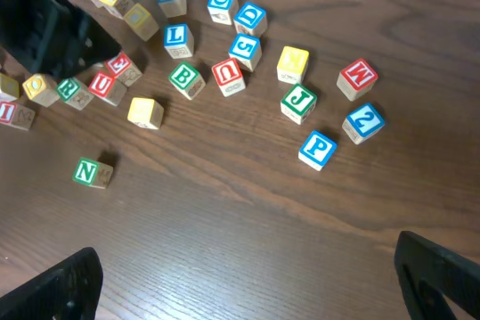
Query: Would a move to the left bring the gripper in line with the yellow-faced cube @ x=146, y=110?
Result: Yes
Query: What's the spacing between the jaw tips and the yellow block @ x=292, y=63? Roughly is fine.
Result: 0.29 m from the fingertips.
Query: how far left or right do the fingers have to go to be in line with the blank yellow cube @ x=39, y=86
Roughly is fine.
Result: Maybe 0.27 m to the left.
Query: Looking at this photo, what's the depth of the blank yellow cube @ x=39, y=86? Roughly is fine.
Result: I'd say 0.39 m.
Query: How far forward along the gripper's axis does the yellow-faced cube @ x=146, y=110 sit relative to the gripper's fingertips? Roughly is fine.
Result: Something like 0.27 m.
